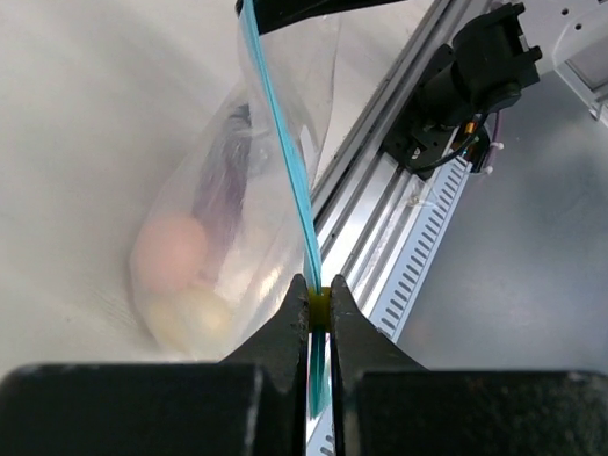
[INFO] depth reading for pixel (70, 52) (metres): 0.390
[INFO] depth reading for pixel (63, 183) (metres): 0.363
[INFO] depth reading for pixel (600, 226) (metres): 0.651
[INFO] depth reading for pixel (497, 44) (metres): 0.423
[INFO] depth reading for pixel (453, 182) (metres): 0.540
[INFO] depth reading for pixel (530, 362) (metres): 0.523
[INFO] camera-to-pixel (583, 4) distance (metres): 0.382
